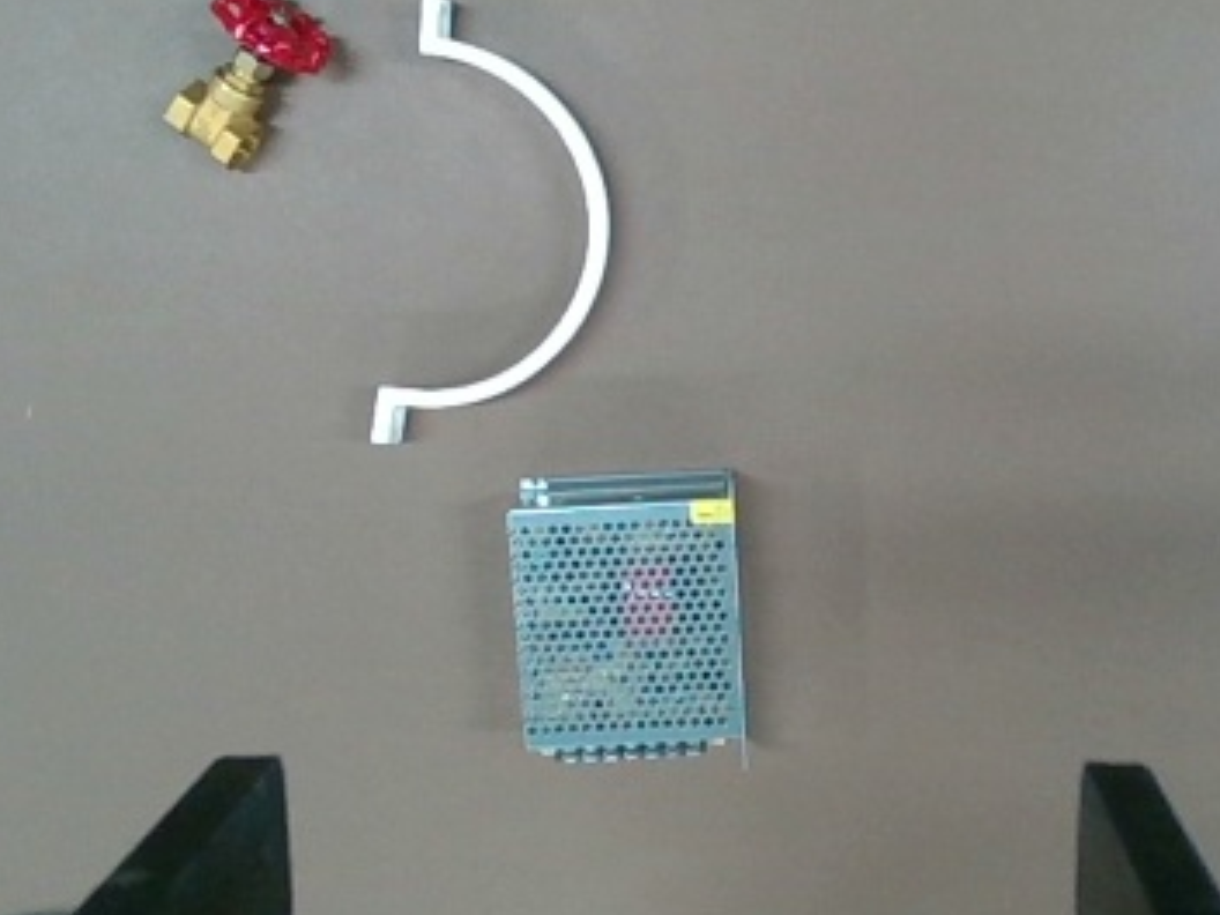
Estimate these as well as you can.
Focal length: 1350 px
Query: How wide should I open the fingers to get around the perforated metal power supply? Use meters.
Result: It's about 0.097 m across.
